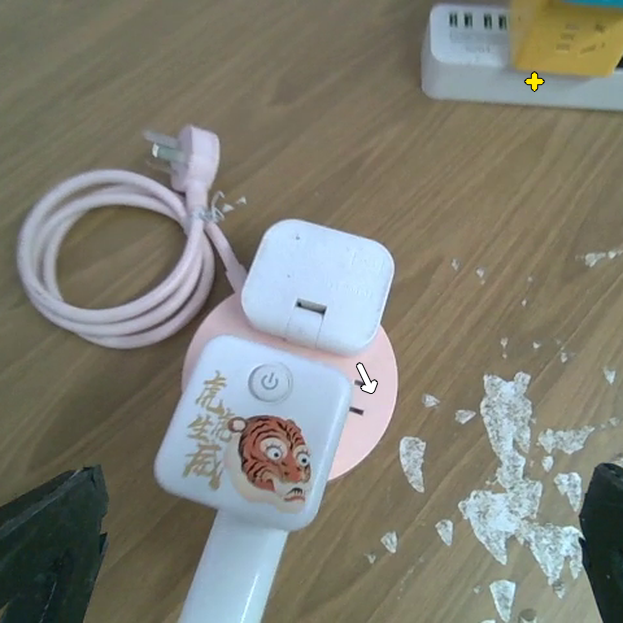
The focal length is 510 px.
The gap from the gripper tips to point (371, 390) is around 14.2 cm.
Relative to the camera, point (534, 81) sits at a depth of 31.5 cm.
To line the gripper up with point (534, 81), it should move 12.2 cm to the right and 6.9 cm up.
